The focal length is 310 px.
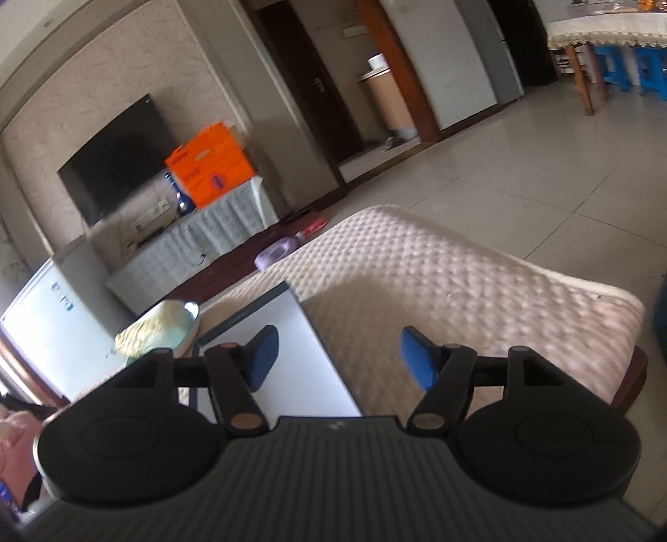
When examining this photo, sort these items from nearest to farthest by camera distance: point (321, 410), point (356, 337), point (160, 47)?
point (321, 410)
point (356, 337)
point (160, 47)

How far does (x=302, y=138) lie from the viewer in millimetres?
2071

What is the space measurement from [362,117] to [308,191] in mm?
1654

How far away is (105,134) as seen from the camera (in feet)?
5.087

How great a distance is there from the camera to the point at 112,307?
1646mm

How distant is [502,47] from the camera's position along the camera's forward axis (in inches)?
90.69

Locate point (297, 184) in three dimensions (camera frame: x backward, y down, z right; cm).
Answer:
(-216.9, -51.5, -29.3)

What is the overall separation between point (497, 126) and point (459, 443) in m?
2.837

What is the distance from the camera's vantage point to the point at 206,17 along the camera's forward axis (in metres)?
1.542

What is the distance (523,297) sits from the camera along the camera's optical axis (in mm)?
260

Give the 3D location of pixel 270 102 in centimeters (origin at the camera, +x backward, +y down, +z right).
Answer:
(-191.9, -105.7, -46.7)

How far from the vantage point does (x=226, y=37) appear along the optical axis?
5.427 feet

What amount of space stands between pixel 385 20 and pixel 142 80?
6.186ft

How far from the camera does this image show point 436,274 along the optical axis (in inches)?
14.06

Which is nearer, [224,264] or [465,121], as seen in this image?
[224,264]

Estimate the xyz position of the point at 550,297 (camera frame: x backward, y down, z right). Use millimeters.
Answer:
(-238, 39, 198)

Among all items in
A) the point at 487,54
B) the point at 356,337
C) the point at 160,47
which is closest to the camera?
the point at 356,337

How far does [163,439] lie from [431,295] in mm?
319

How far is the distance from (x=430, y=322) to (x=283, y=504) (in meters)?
0.287

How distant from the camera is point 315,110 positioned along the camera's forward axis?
314.8 cm

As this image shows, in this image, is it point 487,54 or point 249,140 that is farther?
point 487,54

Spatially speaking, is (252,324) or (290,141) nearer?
(252,324)

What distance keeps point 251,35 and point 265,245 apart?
4.904ft
